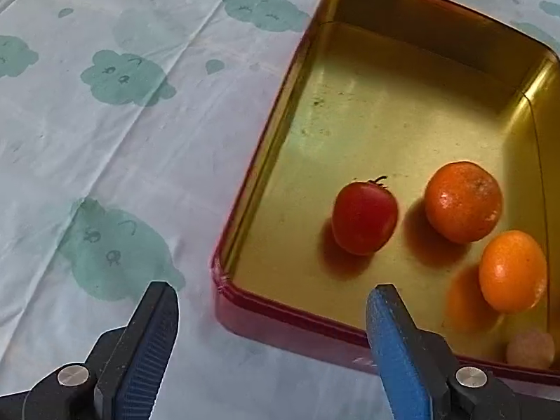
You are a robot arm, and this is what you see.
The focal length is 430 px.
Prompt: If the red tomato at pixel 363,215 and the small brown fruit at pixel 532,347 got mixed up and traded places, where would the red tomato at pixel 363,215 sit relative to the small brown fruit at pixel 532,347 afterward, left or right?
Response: Right

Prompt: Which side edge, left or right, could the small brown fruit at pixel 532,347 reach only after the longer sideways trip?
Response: Left

